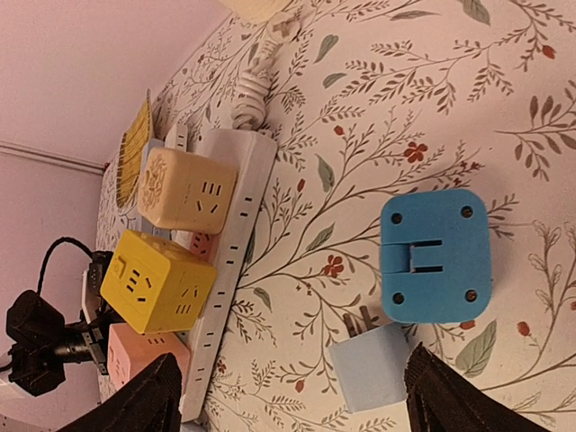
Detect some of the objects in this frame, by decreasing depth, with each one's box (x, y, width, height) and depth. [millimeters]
white spiral object: [232, 69, 39, 61], 266 mm
blue block: [328, 323, 82, 90], 141 mm
blue block: [381, 189, 110, 134], 134 mm

